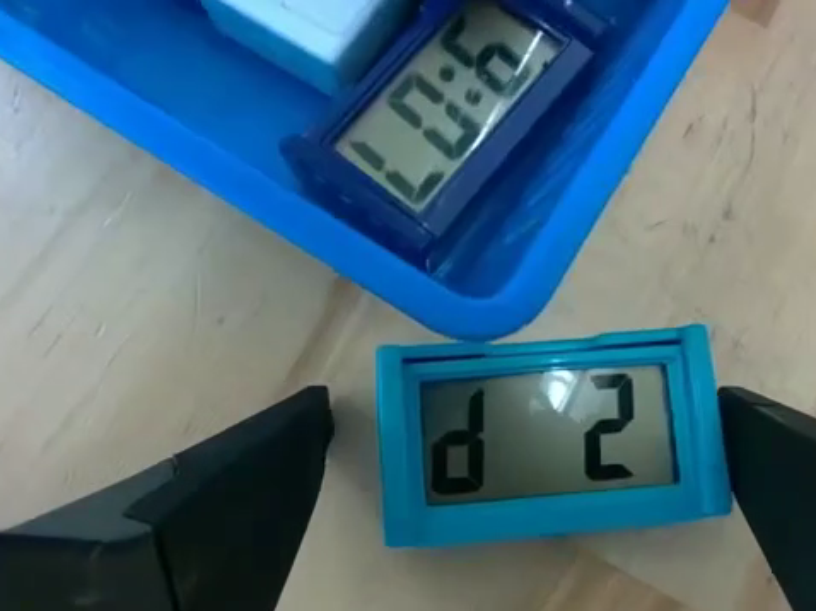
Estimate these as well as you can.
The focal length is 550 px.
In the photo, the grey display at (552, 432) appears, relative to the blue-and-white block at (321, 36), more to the right.
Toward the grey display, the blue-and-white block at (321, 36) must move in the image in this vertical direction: down.
